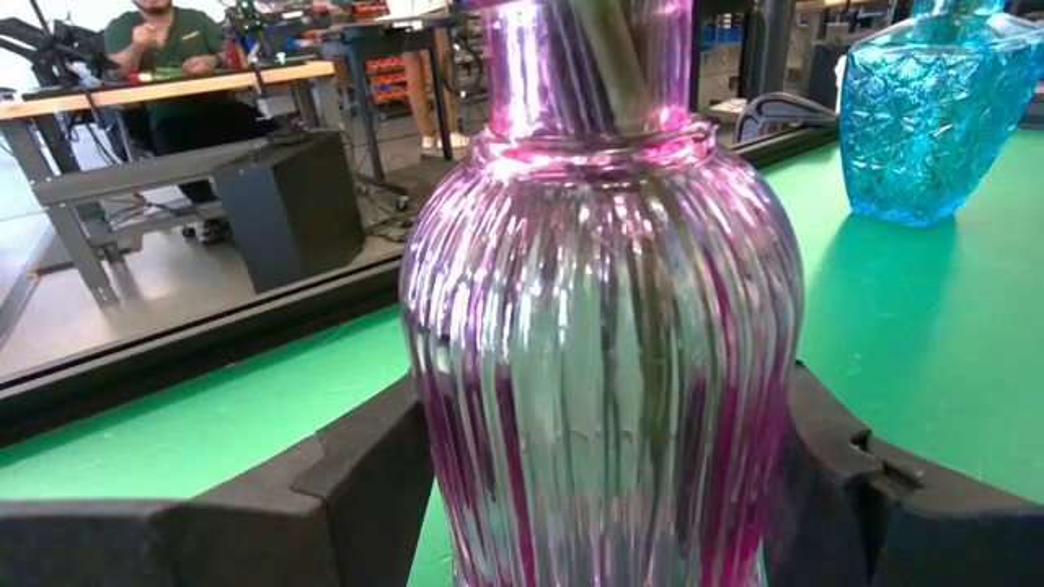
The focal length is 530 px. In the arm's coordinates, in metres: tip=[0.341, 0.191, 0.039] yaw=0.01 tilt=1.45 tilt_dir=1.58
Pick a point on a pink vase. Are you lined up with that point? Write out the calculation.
Pink vase: pixel (599, 292)
Spot straight below the gripper: (579, 567)
Error right in the picture ≈ 0.002 m
Error up in the picture ≈ -0.030 m (measured in the arm's xy plane; from this camera angle, the point appears above the landing spot)
Picture right, in the arm's axes = (cos(yaw), sin(yaw)) = (cos(0.01), sin(0.01)) = (1.000, 0.010)
Picture up, in the arm's axes = (-sin(yaw), cos(yaw)) = (-0.010, 1.000)
Move = error right × picture right + error up × picture up = 0.002 × (1.000, 0.010) + (-0.030) × (-0.010, 1.000) = (0.002, -0.030) m
Goal = tip + move = (0.341, 0.191) + (0.002, -0.030) = (0.343, 0.161) m
Distance to move = √(0.002² + (-0.030)²) = 0.030 m
Lined up (within 0.02 m)? 0.030 ≥ 0.02, so no
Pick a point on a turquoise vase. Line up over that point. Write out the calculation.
Turquoise vase: pixel (943, 72)
Spot straight below the gripper: (579, 567)
Error right in the picture ≈ 0.188 m
Error up in the picture ≈ 0.176 m
Picture right, in the arm's axes = (cos(yaw), sin(yaw)) = (cos(0.01), sin(0.01)) = (1.000, 0.010)
Picture up, in the arm's axes = (-sin(yaw), cos(yaw)) = (-0.010, 1.000)
Move = error right × picture right + error up × picture up = 0.188 × (1.000, 0.010) + 0.176 × (-0.010, 1.000) = (0.186, 0.178) m
Goal = tip + move = (0.341, 0.191) + (0.186, 0.178) = (0.527, 0.369) m
Distance to move = √(0.186² + 0.178²) = 0.257 m
Lined up already (within 0.02 m)? 0.257 ≥ 0.02, so no
